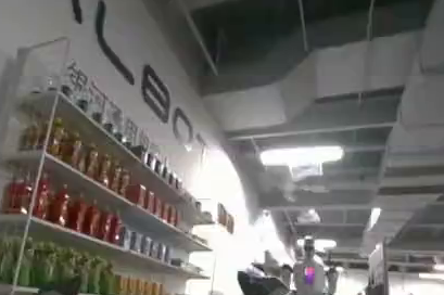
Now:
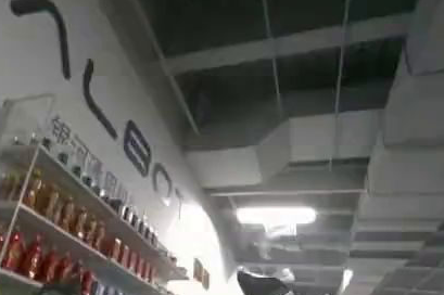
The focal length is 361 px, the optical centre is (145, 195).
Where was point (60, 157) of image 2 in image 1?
[80, 104]
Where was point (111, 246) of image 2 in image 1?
[136, 193]
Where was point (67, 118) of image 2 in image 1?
[82, 65]
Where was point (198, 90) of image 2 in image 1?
[216, 27]
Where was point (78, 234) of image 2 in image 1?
[104, 182]
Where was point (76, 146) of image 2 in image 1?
[94, 94]
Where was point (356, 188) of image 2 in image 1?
[388, 121]
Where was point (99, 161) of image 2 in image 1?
[117, 108]
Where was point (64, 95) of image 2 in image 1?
[77, 40]
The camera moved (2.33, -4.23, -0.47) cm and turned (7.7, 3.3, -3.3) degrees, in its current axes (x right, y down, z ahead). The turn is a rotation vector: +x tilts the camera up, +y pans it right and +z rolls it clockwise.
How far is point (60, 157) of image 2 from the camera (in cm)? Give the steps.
Match in image 1: (80, 104)
Lens distortion: small
Corrected for the turn = (80, 104) rotated by (-7.7, -3.3, 3.3) degrees = (64, 149)
Shift in y = 149 - 157 = -8 px, too small to triangulate
Estimated depth: about 199.1 cm
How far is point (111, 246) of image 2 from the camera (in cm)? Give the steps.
Match in image 1: (136, 193)
Lens distortion: small
Corrected for the turn = (136, 193) rotated by (-7.7, -3.3, 3.3) degrees = (114, 241)
Shift in y = 241 - 246 = -5 px, too small to triangulate
Estimated depth: about 260.6 cm
